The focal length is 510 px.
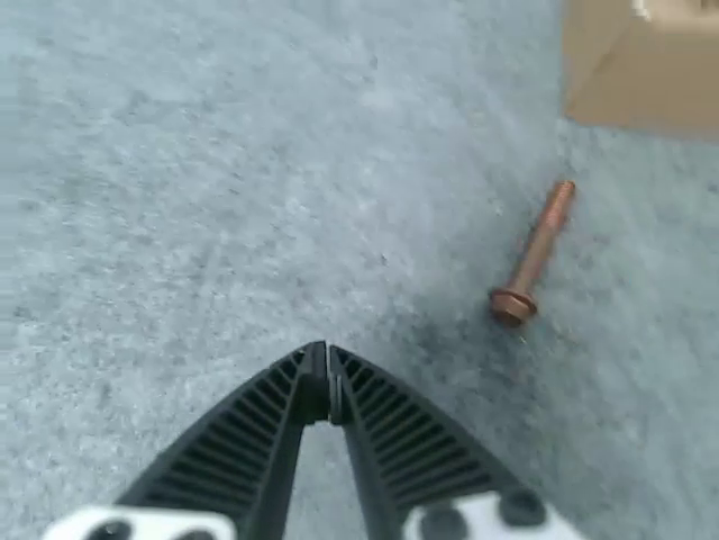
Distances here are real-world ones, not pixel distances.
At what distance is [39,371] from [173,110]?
0.412 feet

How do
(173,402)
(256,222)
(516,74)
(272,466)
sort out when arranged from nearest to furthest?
(272,466), (173,402), (256,222), (516,74)

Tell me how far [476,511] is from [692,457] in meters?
0.183

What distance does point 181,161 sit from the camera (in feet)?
0.750

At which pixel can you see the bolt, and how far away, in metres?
(535, 257), 0.216 metres

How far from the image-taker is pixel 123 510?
75mm

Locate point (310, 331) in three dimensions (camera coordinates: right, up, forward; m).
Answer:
(-0.020, -0.025, 0.211)

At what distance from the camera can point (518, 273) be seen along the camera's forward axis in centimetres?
21.4

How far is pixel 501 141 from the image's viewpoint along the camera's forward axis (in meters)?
0.243

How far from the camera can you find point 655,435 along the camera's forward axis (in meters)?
0.209

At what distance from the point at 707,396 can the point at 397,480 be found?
0.192m

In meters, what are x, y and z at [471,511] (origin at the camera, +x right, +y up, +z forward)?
(0.017, -0.036, 0.075)

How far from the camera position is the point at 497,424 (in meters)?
0.206

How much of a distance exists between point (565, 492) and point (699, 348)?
87 millimetres

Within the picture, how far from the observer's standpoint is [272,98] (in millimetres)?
241

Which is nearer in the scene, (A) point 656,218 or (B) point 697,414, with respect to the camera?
(B) point 697,414

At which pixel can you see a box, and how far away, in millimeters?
[640, 69], 213 millimeters

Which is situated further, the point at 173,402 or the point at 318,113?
the point at 318,113

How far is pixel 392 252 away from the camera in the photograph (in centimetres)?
22.3
